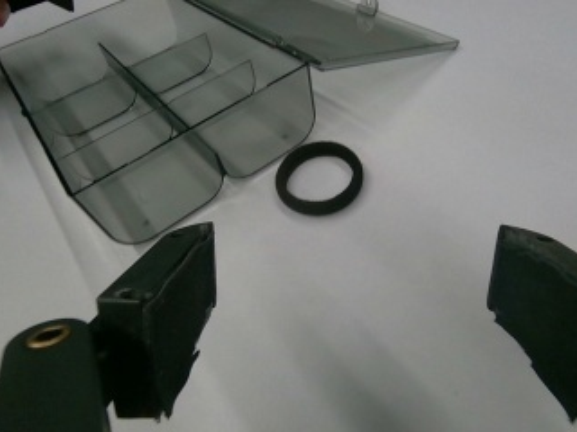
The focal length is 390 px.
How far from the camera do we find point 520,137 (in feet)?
0.641

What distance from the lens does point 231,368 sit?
150 millimetres

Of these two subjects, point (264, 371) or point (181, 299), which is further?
point (264, 371)

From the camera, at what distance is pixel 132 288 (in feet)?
0.228

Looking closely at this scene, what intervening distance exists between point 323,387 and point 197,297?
76 millimetres

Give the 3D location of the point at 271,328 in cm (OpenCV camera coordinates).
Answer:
(-0.7, 4.5, 15.7)

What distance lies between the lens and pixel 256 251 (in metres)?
0.182

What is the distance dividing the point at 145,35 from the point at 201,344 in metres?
0.257

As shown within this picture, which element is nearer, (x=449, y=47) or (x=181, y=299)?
(x=181, y=299)

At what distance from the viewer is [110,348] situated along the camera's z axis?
68 millimetres

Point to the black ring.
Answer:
(320, 177)

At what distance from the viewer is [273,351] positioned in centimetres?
15.0

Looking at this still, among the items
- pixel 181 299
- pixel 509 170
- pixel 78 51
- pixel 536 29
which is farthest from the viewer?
pixel 78 51

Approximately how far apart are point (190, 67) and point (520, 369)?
0.903 feet

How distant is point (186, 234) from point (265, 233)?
0.097 m

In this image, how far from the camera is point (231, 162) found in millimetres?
201

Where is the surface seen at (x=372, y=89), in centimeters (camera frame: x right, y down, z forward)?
(5.3, -8.1, 24.6)

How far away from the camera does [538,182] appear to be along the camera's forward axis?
17.5cm
